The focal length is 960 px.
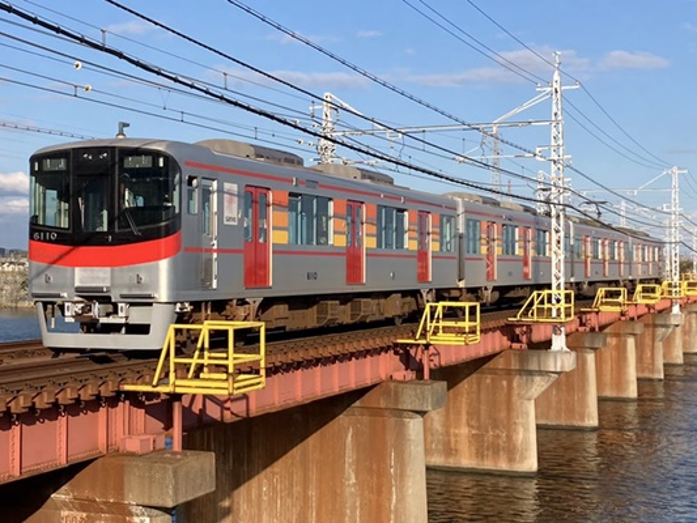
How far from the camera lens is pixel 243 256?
17.3 meters

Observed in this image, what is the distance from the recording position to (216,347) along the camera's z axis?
58.2 ft

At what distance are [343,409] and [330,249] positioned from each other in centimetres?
406

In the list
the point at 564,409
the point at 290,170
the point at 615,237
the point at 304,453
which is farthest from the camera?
the point at 615,237

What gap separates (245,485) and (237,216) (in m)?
9.10

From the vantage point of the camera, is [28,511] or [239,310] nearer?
[28,511]

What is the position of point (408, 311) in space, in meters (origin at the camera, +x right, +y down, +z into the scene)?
(1.61, 1.35, 25.74)

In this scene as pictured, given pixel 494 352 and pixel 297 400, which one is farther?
pixel 494 352

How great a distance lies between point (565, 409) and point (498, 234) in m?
12.7

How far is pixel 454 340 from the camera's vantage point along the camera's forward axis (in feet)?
69.7

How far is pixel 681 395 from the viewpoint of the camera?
53.7 meters

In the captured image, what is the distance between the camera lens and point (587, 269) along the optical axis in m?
45.5

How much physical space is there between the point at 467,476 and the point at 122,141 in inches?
817

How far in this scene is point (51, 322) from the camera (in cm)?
1549

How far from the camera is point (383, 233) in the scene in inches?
932

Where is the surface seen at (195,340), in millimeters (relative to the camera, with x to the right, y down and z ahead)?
(-2553, 1320, 16035)

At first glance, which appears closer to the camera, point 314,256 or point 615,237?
point 314,256

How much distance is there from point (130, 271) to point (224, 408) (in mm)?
2593

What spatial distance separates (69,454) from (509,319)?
64.4ft

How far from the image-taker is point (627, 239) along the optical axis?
55264 mm

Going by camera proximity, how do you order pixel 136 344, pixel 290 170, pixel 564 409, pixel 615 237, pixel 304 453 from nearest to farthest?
pixel 136 344 < pixel 290 170 < pixel 304 453 < pixel 564 409 < pixel 615 237

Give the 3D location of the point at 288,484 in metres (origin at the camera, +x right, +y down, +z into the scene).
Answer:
(-1.44, 5.32, 22.95)

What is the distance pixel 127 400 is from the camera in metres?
12.7
